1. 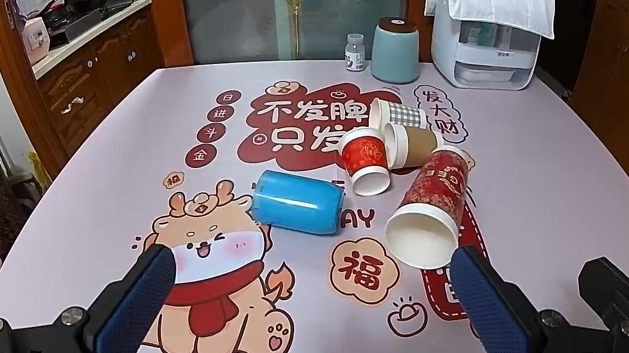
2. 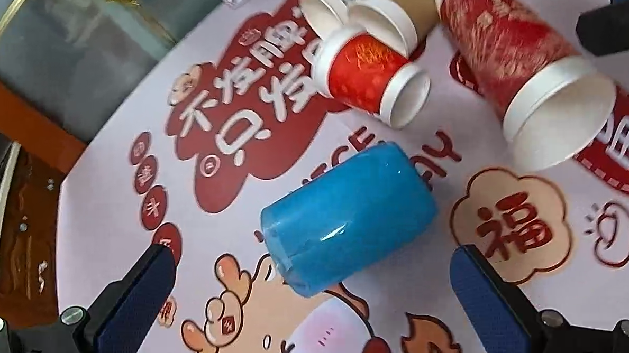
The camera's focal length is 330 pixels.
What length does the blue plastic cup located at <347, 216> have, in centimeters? approximately 10.4 centimeters
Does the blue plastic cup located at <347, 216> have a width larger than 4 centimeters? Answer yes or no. yes
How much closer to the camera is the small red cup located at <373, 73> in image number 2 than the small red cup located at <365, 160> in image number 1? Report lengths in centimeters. 20.0 centimeters
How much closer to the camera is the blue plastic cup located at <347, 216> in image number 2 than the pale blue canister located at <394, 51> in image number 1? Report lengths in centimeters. 49.6 centimeters
